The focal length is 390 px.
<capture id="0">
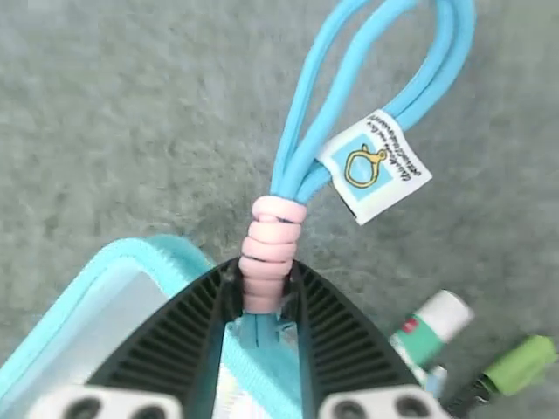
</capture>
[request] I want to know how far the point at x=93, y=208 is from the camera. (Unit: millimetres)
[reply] Close to 224 mm.
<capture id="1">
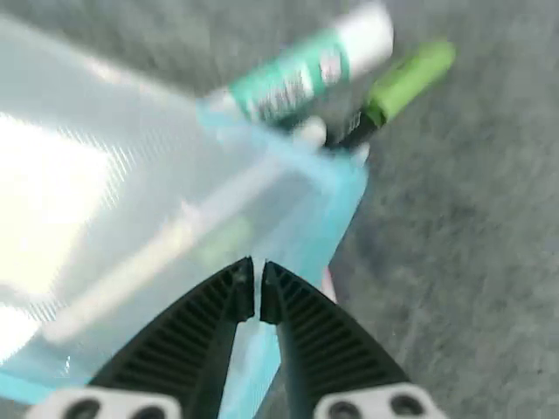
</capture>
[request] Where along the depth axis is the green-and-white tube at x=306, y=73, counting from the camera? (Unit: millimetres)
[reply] I'd say 170 mm.
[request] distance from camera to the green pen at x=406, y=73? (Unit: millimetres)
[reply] 176 mm or so.
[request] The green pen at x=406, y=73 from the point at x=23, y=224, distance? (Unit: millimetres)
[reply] Roughly 173 mm in a straight line.
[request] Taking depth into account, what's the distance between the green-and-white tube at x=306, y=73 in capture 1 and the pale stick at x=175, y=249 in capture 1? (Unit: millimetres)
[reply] About 94 mm, straight-line.
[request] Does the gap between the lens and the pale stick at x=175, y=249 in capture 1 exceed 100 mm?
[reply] yes
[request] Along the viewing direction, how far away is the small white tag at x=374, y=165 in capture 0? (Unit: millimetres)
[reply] That's 124 mm.
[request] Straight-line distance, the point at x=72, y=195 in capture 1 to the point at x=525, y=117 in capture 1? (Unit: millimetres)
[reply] My estimate is 209 mm.
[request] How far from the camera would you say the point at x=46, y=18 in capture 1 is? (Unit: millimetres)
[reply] Roughly 154 mm from the viewpoint.
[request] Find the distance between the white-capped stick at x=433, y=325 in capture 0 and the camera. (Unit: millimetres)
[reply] 207 mm.
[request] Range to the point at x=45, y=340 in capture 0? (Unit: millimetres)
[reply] I'd estimate 206 mm.
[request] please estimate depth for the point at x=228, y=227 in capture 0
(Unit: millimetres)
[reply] Looks like 224 mm.
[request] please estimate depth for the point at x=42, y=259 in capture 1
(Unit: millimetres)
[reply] Maybe 161 mm.
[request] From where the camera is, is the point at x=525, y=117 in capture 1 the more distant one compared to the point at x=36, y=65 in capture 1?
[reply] yes
